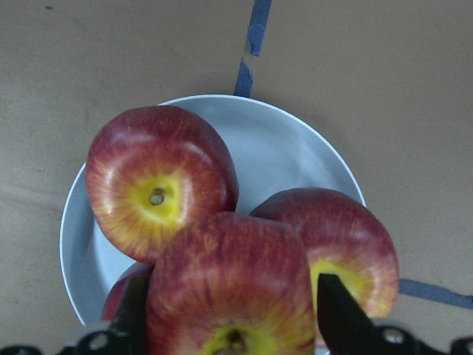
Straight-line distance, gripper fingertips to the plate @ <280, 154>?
approximately 0.102 m

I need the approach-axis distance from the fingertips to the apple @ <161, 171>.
approximately 0.021 m

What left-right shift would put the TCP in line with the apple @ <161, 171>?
left 0.031 m

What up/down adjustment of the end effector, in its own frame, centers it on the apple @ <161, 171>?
up 0.047 m

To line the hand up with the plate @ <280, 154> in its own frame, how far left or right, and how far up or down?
right 0.034 m, then up 0.048 m

